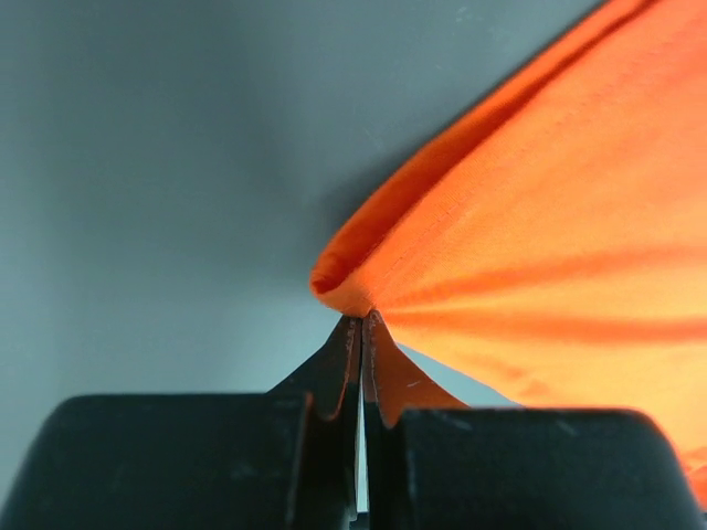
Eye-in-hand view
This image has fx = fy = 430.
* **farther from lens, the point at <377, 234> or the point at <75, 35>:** point at <377, 234>
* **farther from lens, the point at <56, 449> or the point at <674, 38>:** point at <674, 38>
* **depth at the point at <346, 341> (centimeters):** 11.1
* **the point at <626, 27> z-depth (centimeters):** 10.7
